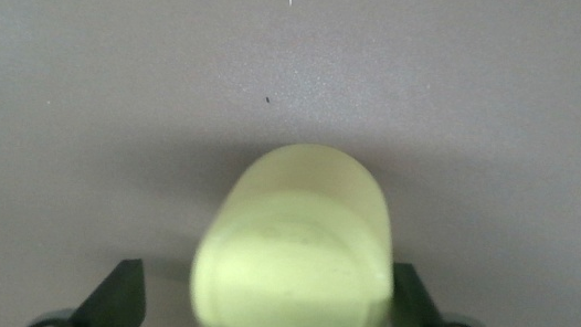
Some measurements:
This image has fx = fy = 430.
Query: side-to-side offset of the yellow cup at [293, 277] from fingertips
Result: right: 0.009 meters
